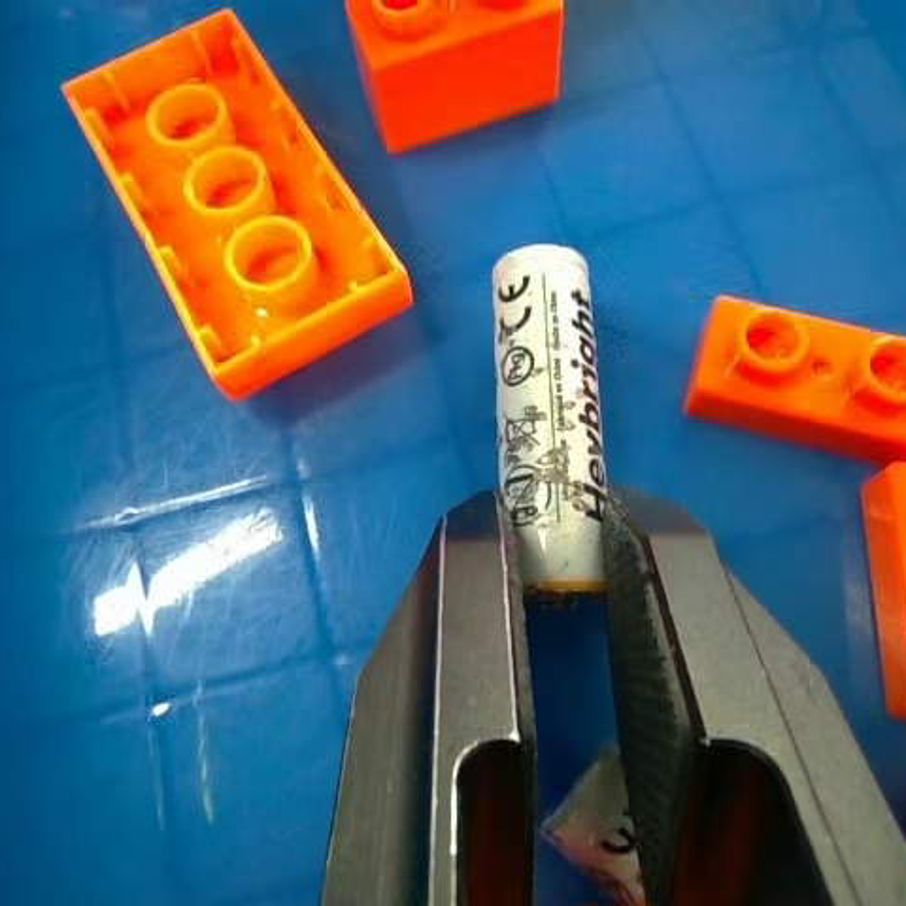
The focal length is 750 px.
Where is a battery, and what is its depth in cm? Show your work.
Position in the image: (544, 421)
Endpoints: (497, 420), (600, 417)
Apparent size = √((600 − 497)² + (420 − 417)²) = 103 px
Actual size ≈ 1.5 cm
Distance = focal length × actual size / apparent size = 750 × 1.5 / 103 = 10.9 cm
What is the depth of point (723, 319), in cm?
11.2
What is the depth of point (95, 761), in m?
0.107
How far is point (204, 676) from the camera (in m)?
0.110
